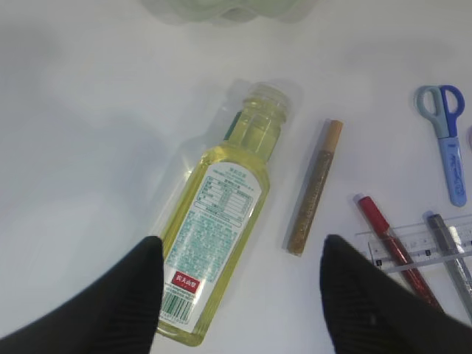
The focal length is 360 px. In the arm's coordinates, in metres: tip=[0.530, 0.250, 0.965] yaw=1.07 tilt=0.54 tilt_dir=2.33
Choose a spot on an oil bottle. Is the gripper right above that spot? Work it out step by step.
Oil bottle: at (222, 236)
Spot straight below the gripper: (204, 237)
Gap right in the picture ≈ 0.012 m
Gap up in the picture ≈ 0.001 m
Picture right, in the arm's axes = (cos(yaw), sin(yaw)) = (cos(1.07), sin(1.07)) = (0.480, 0.877)
Picture up, in the arm's axes = (-sin(yaw), cos(yaw)) = (-0.877, 0.480)
Move = gap right · picture right + gap up · picture up = 0.012 · (0.480, 0.877) + 0.001 · (-0.877, 0.480) = (0.005, 0.011) m
Target = tip + move = (0.530, 0.250) + (0.005, 0.011) = (0.535, 0.261) m
Distance to move = √(0.005² + 0.011²) = 0.012 m
Lined up (within 0.02 m)? 0.012 < 0.02, so yes
